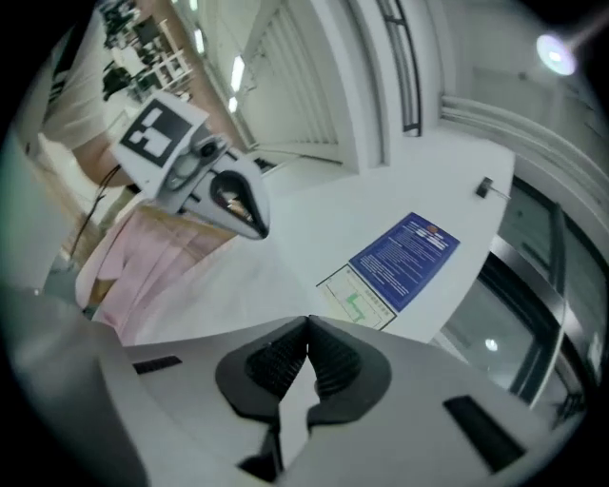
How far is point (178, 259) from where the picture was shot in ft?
1.023

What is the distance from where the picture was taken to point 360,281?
0.561 metres

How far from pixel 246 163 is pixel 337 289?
542mm

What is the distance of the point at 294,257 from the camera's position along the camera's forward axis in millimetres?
769

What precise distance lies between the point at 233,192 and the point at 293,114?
252.7 centimetres

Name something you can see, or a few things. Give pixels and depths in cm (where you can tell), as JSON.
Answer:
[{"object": "blue notice", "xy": [404, 260], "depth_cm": 53.9}, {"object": "cloth", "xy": [219, 284]}]

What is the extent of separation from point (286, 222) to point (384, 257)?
68.3cm

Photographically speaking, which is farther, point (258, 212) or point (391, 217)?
point (391, 217)

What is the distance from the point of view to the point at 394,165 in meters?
1.019

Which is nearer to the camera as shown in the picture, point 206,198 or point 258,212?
point 206,198

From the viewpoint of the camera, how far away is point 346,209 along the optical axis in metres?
0.866

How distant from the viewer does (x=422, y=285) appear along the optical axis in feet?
1.482

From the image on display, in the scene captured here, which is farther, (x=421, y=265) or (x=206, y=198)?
(x=421, y=265)

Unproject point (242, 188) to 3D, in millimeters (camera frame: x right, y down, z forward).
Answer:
(-85, -73, 165)

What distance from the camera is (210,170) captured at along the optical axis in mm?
130

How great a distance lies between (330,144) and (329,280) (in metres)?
1.724

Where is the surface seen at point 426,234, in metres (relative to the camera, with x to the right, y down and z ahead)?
(0.552, -0.055, 0.563)

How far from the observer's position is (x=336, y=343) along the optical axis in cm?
7.5
